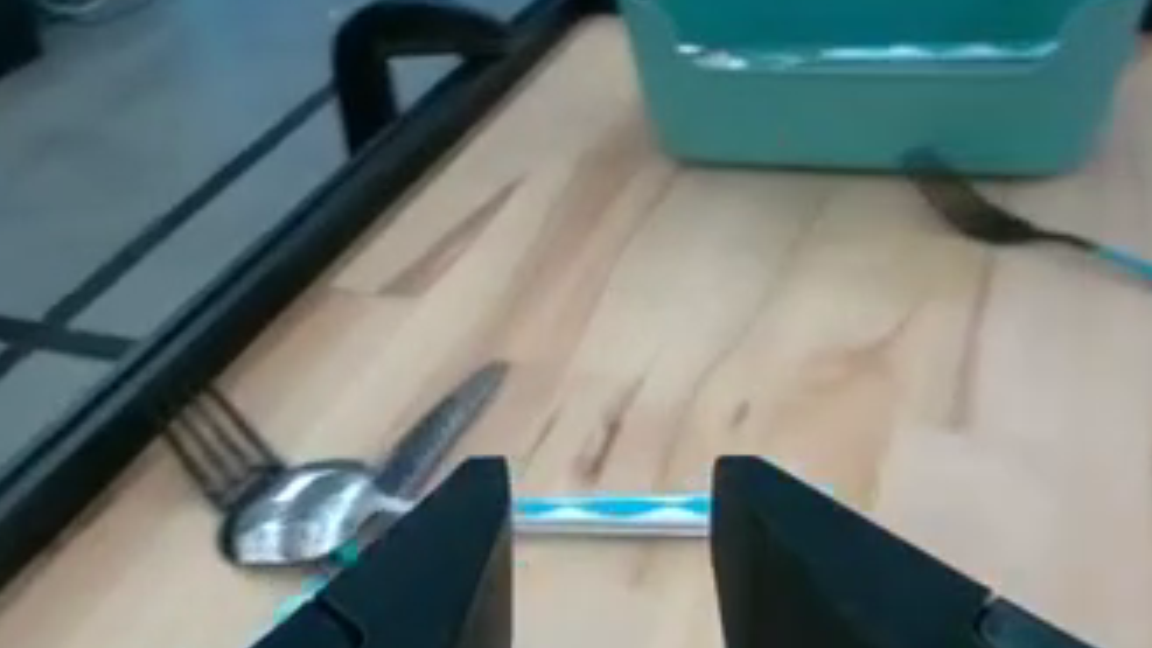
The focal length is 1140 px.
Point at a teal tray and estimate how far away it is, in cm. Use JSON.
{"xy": [866, 22], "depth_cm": 53.1}
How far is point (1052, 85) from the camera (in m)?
0.420
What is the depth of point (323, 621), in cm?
7.1
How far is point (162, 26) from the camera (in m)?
3.363
